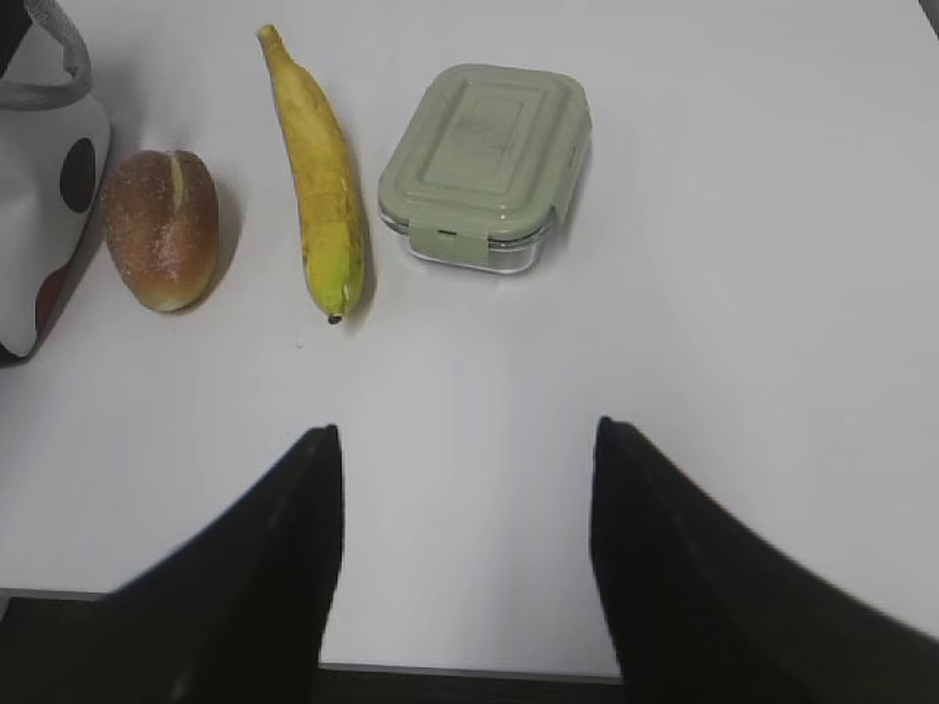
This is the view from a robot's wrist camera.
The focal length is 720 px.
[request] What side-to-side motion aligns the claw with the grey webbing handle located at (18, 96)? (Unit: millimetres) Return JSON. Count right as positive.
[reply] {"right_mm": -230}
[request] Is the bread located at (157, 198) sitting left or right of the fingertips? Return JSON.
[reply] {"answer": "left"}
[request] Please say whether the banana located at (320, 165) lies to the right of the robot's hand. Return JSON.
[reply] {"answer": false}
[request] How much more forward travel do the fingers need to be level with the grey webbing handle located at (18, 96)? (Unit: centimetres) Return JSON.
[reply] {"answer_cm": 30.5}
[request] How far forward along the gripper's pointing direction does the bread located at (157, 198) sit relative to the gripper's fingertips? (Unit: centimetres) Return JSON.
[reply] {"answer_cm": 31.8}
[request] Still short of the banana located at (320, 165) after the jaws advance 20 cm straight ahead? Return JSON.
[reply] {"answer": true}
